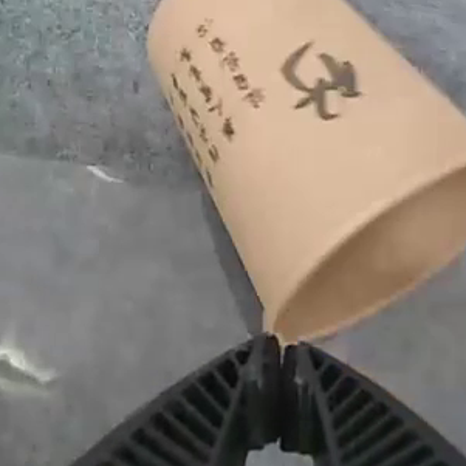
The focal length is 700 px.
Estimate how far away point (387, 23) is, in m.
0.238
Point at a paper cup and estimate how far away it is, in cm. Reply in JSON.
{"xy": [322, 154], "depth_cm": 14.4}
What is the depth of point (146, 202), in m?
0.211
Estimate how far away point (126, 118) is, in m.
0.218
